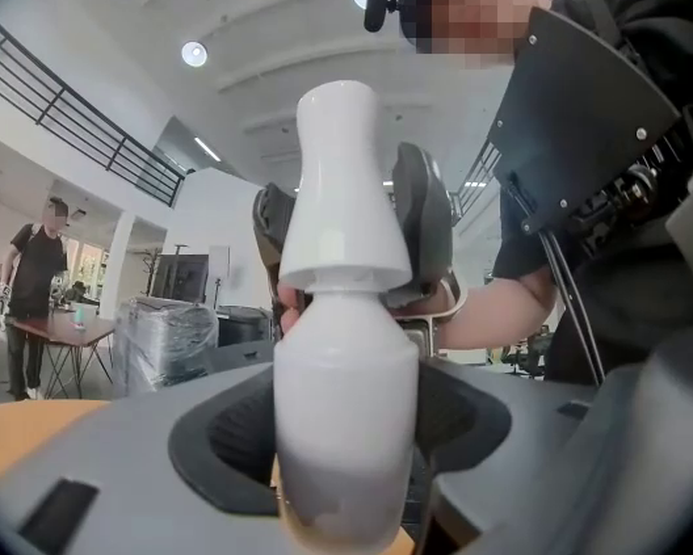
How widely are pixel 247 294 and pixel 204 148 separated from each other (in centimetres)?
594.3

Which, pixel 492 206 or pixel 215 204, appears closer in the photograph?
pixel 492 206

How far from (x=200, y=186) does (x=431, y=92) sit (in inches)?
263.16

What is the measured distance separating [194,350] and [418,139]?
7622mm

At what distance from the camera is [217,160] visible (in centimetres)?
565.7

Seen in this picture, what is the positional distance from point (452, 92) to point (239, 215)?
6500mm

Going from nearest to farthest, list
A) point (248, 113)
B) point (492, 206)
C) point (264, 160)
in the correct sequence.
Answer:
point (492, 206) → point (248, 113) → point (264, 160)

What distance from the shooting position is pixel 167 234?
363.6cm

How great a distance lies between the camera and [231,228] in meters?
3.357

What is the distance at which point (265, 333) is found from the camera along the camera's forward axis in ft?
7.030

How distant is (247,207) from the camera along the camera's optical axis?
3.392 metres

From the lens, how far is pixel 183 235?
11.602 ft

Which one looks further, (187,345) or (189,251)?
(189,251)

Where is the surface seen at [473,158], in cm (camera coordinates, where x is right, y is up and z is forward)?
(470.1, 427.9, 579.8)

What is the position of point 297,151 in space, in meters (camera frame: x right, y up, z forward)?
(-1.873, 4.795, 6.535)

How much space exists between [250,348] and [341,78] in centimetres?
652.2

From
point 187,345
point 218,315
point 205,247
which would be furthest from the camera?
point 205,247

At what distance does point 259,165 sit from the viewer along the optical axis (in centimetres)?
681.7

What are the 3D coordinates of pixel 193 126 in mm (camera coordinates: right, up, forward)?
(-4396, 4245, 3820)

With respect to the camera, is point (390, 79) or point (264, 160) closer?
point (390, 79)

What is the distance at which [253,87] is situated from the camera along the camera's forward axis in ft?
13.188

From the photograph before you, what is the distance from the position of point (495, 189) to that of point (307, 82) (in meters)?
5.592

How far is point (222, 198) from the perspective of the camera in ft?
11.628
